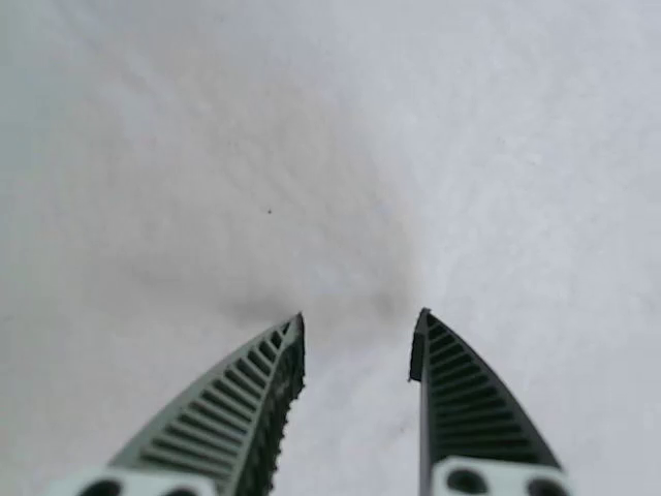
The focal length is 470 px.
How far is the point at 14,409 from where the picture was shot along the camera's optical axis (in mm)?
149

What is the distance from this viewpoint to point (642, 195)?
0.494 ft

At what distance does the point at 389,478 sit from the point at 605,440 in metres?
0.077

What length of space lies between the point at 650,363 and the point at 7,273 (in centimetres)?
20.9

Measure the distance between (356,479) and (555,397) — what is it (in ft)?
0.238

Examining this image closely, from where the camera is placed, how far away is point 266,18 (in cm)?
13.4

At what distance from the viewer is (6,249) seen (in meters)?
0.140

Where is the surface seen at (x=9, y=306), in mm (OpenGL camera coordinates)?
(-98, -18, -143)

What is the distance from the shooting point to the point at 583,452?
163mm

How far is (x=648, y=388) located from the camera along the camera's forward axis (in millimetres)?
160

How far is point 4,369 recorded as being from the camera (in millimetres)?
146

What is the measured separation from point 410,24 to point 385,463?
13.9cm

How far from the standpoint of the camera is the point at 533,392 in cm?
15.9

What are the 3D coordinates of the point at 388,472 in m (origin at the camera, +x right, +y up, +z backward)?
(0.020, -0.076, -0.158)

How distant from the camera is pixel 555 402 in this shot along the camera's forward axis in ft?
0.522

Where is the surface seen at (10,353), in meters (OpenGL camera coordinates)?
(-0.100, -0.033, -0.146)

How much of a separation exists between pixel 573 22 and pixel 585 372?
0.367 feet
